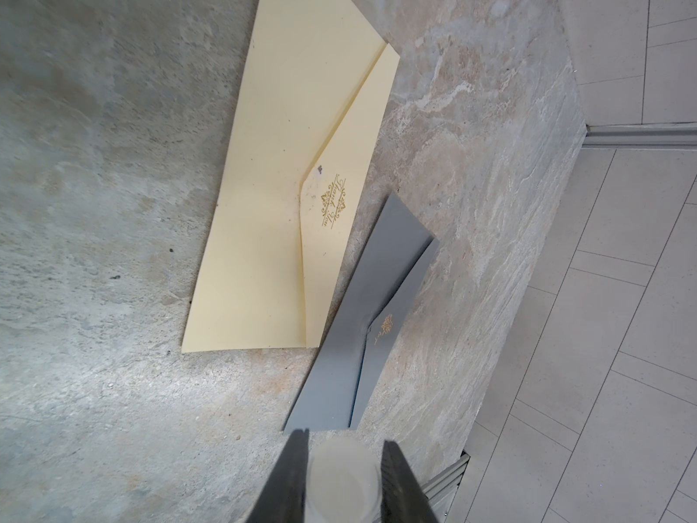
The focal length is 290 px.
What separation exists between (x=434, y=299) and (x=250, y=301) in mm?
253

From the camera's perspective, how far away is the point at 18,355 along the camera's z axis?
0.398ft

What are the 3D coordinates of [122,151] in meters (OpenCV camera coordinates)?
(-0.104, -0.047, 0.131)

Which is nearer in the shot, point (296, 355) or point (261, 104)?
point (261, 104)

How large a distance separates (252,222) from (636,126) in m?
0.78

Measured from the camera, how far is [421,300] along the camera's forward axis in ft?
1.16

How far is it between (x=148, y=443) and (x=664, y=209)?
33.29 inches

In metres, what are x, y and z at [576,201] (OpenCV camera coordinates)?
(0.496, -0.121, 0.671)

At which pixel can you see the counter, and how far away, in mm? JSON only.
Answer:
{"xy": [67, 236], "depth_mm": 124}

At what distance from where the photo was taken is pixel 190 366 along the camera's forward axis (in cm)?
17.6

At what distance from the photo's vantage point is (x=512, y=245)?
51.2 centimetres

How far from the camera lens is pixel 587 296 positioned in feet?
2.06

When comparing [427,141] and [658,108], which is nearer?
[427,141]

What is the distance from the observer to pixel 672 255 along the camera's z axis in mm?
563

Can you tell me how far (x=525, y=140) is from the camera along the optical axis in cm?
43.3

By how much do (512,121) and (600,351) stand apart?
1.620ft

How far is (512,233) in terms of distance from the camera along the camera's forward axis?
1.642 ft

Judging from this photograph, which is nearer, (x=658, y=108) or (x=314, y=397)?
(x=314, y=397)
